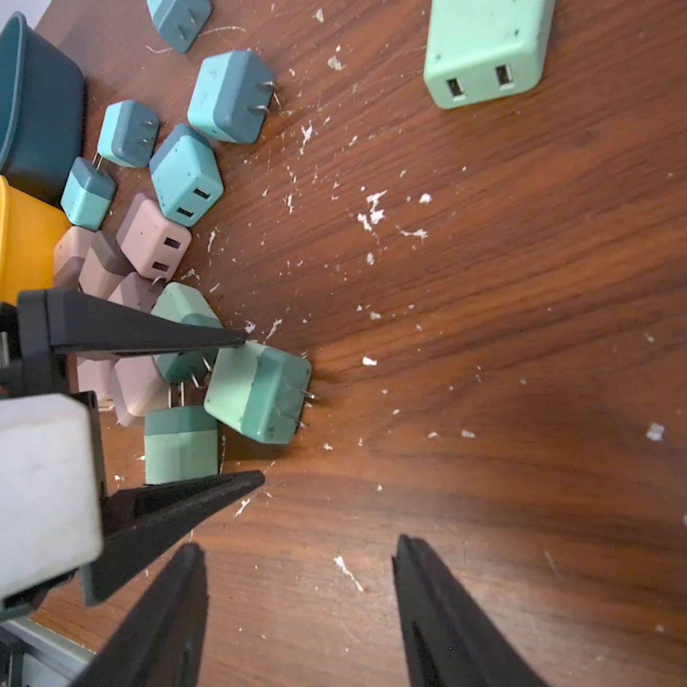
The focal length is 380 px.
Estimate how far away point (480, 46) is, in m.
0.145
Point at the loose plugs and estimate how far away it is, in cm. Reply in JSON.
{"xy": [184, 173], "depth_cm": 25.1}
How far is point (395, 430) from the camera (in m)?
0.171
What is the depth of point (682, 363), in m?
0.119
